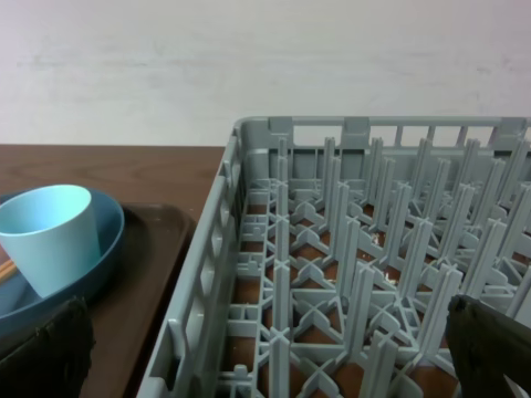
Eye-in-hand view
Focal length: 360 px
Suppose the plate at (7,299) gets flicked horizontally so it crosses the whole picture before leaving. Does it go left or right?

right

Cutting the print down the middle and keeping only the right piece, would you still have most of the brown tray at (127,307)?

no

